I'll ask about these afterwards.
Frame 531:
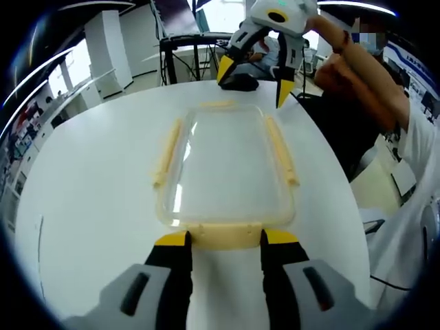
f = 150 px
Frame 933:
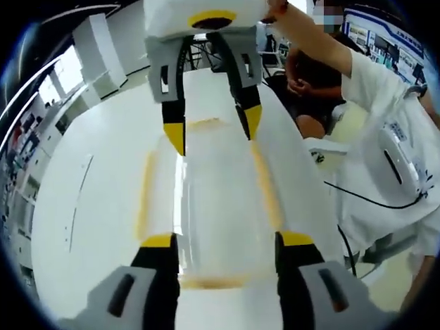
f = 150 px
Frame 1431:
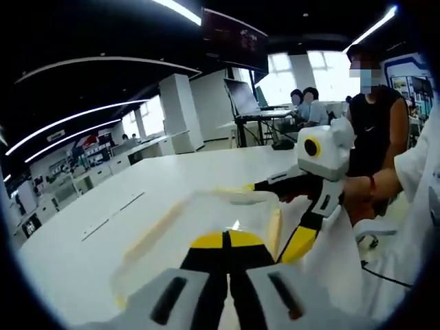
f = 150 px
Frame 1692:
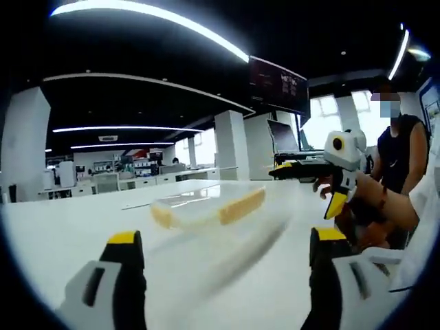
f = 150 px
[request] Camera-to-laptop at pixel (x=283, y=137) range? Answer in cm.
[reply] That's 93.9 cm.
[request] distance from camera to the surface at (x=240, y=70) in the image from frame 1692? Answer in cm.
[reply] 276.5 cm.
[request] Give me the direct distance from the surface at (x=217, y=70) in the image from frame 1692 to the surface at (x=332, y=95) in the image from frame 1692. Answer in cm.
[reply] 349.1 cm
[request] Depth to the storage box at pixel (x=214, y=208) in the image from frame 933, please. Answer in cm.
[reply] The storage box at pixel (x=214, y=208) in the image from frame 933 sits about 21.6 cm away.
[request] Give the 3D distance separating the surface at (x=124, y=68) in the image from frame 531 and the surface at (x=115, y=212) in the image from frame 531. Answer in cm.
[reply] The distance is about 417.5 cm.
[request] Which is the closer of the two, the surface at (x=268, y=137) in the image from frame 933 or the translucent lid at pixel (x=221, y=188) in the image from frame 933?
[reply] I'd say the translucent lid at pixel (x=221, y=188) in the image from frame 933.
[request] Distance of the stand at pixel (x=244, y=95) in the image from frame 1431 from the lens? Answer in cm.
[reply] 82.3 cm, roughly.
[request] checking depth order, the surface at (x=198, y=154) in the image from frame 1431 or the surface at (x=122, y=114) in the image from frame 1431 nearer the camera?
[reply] The surface at (x=198, y=154) in the image from frame 1431.
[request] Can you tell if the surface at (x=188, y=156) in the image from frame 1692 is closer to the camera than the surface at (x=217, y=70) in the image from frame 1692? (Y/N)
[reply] N
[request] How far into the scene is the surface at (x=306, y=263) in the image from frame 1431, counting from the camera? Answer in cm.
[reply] Looks like 13.0 cm.
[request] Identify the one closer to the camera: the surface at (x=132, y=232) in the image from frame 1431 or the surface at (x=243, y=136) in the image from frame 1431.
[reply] That's the surface at (x=132, y=232) in the image from frame 1431.
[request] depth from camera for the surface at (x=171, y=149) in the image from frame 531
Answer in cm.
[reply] Maybe 18.1 cm.
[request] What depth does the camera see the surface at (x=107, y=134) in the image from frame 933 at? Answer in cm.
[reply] That's 37.7 cm.
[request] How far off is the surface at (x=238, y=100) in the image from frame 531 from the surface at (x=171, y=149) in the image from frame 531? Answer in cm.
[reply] That's roughly 17.4 cm.
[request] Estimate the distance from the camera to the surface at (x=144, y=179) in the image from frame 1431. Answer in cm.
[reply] Approximately 59.9 cm.
